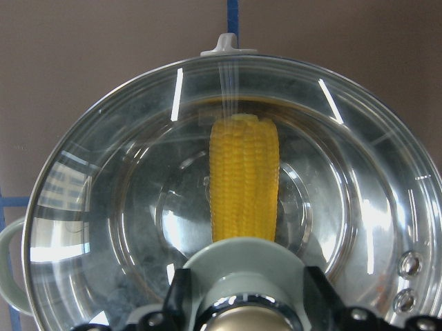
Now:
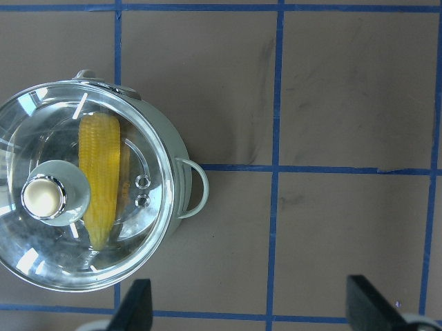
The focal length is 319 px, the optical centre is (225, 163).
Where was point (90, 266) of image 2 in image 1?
out of view
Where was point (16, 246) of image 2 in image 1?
out of view
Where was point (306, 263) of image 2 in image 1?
out of view
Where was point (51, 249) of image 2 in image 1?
out of view
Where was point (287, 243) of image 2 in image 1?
out of view
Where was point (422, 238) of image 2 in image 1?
out of view
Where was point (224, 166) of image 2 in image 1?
hidden
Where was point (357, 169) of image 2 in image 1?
out of view
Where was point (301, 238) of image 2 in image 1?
out of view
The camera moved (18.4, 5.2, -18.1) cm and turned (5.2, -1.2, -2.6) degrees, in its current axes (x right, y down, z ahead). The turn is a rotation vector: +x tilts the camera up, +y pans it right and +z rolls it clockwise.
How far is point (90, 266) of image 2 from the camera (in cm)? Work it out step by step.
Match in image 1: out of view, so can't triangulate
Depth ≈ 38.0 cm
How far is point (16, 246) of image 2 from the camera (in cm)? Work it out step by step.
Match in image 1: out of view, so can't triangulate
Depth ≈ 37.6 cm
